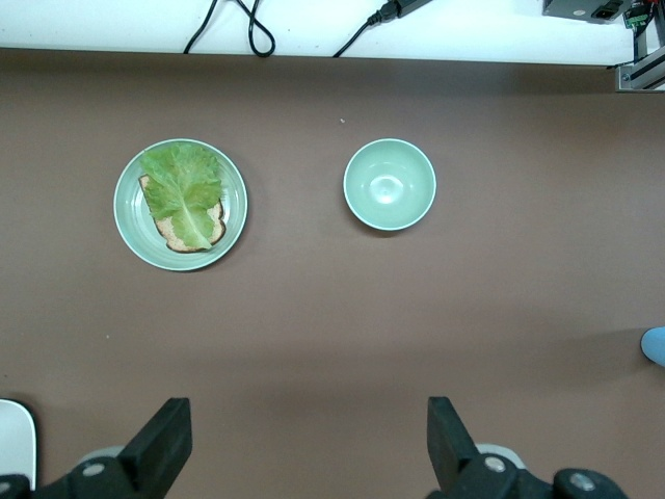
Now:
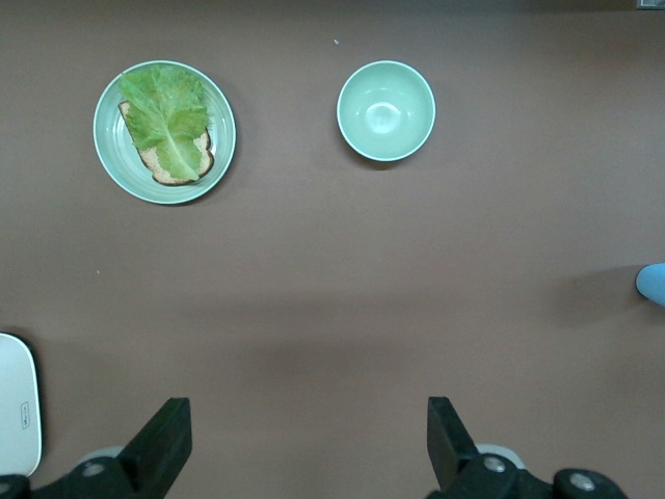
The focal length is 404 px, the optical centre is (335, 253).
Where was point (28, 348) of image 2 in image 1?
[30, 415]
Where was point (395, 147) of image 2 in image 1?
[398, 216]
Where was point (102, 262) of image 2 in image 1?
[112, 327]
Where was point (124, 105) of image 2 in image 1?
[143, 178]
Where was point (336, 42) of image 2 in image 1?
[342, 121]
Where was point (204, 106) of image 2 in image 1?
[218, 179]
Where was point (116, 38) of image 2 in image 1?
[140, 119]
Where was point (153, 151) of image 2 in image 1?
[168, 220]
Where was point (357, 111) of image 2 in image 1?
[362, 184]
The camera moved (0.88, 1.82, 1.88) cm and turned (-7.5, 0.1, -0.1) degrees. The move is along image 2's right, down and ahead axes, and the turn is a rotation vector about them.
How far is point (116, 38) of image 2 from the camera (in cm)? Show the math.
In image 1: (140, 119)
Lens distortion: small
Without the rotation = (140, 119) rotated by (7.5, -0.1, 0.1) degrees = (129, 57)
Shift in y = 57 - 38 = 19 px
Pixels from centre = 57 - 253 = -196 px
Depth = (focal length * move down - pixels from centre * move ahead) / shift = (404 * 1.82 - (-196) * 1.88) / 19 = (735.28 - (-368.48)) / 19 = 1103.76 / 19 = 58.1 cm
